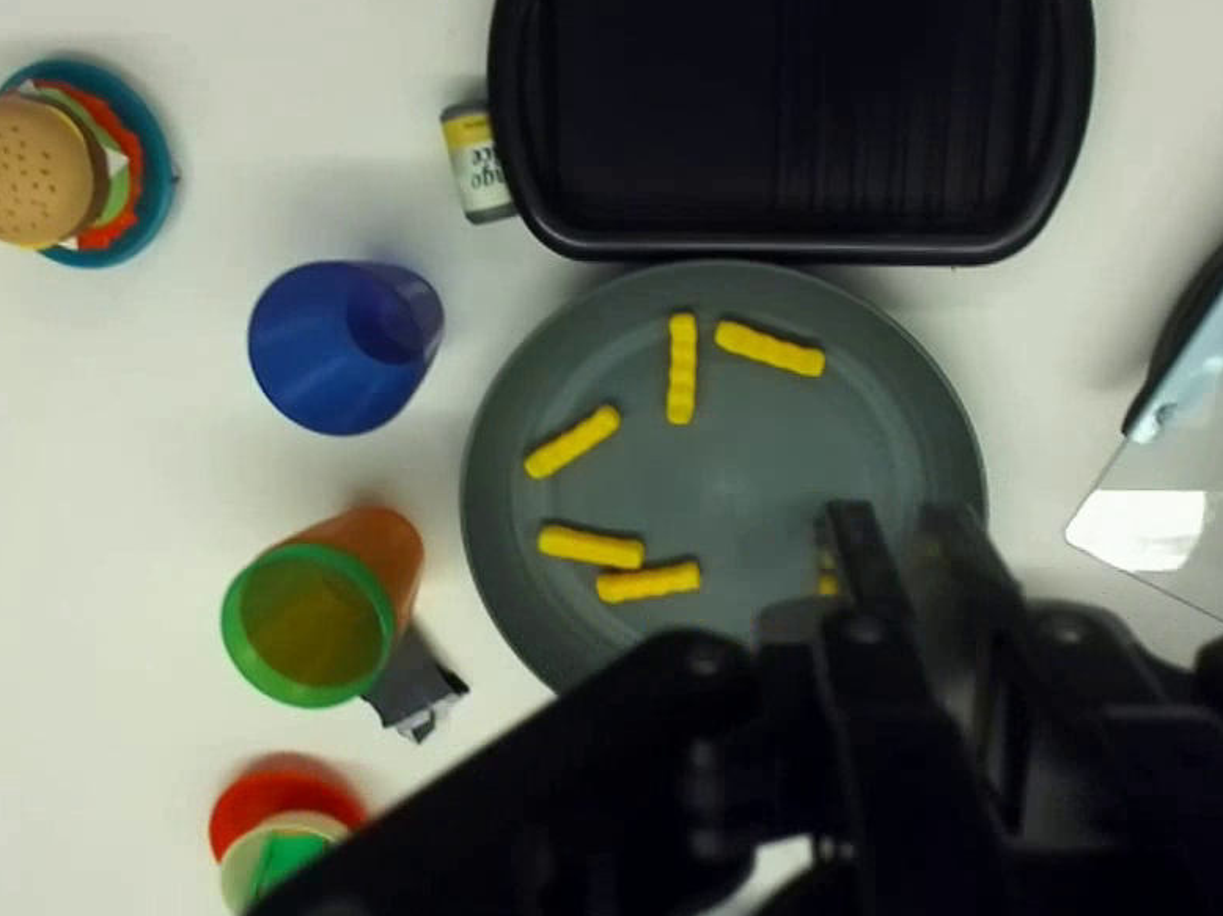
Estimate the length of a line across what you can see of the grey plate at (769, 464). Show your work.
True size ~ 24.4 cm
Edge pixels: (469, 565), (911, 336)
Size in pixels = sqrt((911 - 469)**2 + (565 - 336)**2) = 498 px
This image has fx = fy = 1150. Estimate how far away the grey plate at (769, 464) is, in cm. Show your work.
Distance from the camera = focal length * true size / size in pixels = 1150 * 24.4 / 498 = 56.3 cm
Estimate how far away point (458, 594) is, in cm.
61.8
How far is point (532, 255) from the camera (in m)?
0.56
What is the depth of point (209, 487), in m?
0.61
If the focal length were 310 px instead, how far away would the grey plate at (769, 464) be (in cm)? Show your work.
Distance from the camera = focal length * true size / size in pixels = 310 * 24.4 / 498 = 15.2 cm
